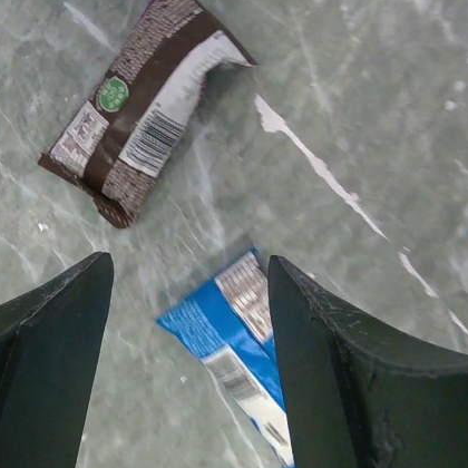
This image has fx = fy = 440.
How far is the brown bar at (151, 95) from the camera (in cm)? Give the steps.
Physical size: about 10.8 cm
Edge pixels: (80, 187), (213, 16)
Size in pixels = sqrt((213 - 80)^2 + (187 - 16)^2) = 217 px
Distance = focal length * physical size / size in pixels = 440 * 10.8 / 217 = 21.9 cm
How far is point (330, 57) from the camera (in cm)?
22.2
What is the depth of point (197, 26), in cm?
20.5
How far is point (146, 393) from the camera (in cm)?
25.0
